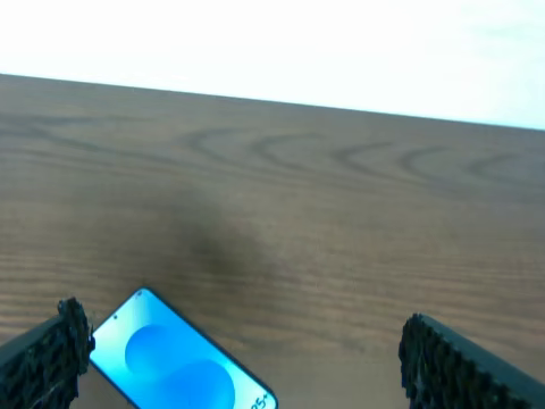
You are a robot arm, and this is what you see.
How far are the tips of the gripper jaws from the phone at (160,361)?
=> about 239 mm
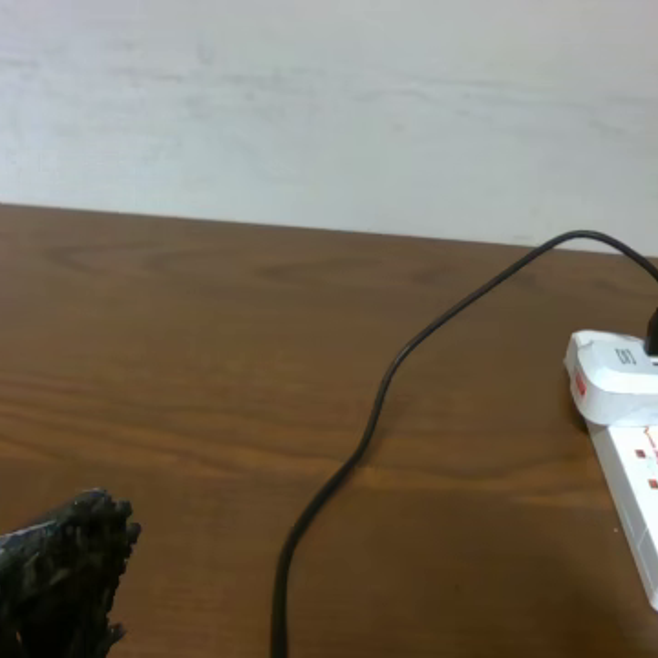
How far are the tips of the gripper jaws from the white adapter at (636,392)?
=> about 262 mm
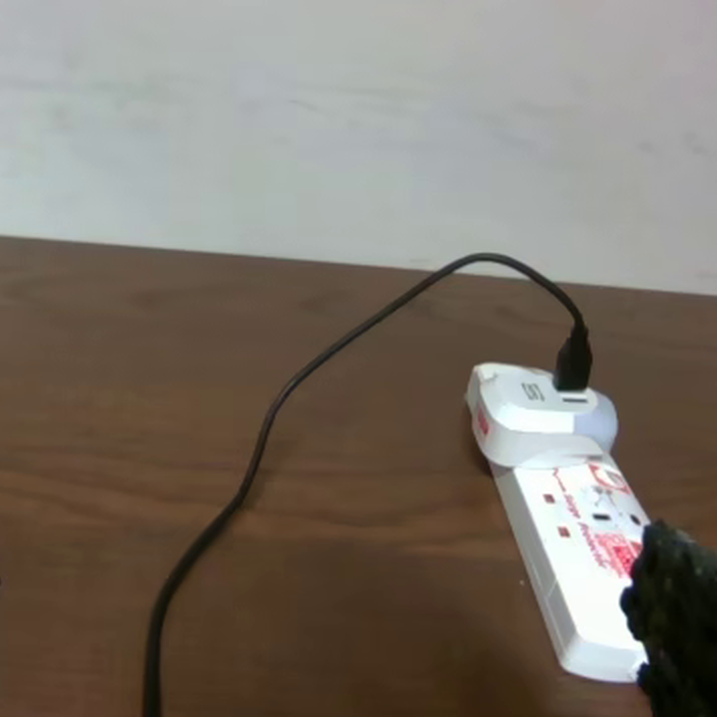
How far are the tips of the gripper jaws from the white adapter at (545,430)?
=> about 262 mm
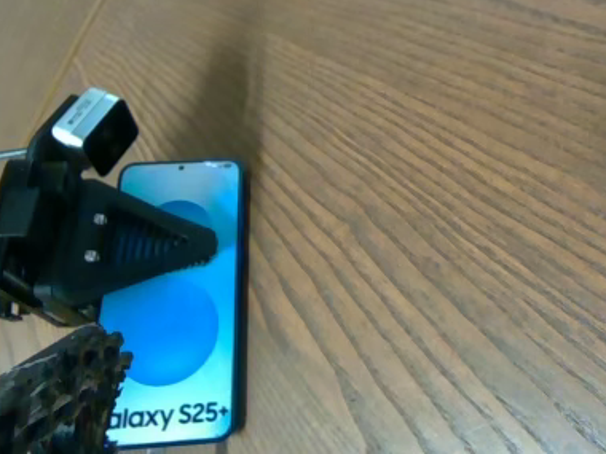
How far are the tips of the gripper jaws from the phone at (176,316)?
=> about 217 mm
